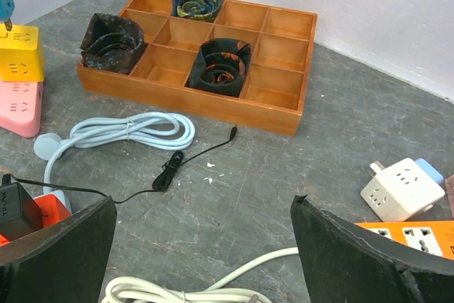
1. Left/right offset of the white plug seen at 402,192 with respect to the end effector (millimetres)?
Roughly 224 millimetres to the right.
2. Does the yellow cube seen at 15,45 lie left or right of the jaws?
Left, I think.
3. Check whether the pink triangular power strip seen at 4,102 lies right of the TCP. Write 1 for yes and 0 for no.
0
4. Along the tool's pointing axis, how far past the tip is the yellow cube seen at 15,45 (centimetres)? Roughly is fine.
33 centimetres more.
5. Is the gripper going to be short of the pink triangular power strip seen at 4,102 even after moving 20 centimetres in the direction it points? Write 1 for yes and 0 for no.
1
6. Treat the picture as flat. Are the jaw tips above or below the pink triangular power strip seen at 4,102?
The jaw tips appear below the pink triangular power strip seen at 4,102 in the picture.
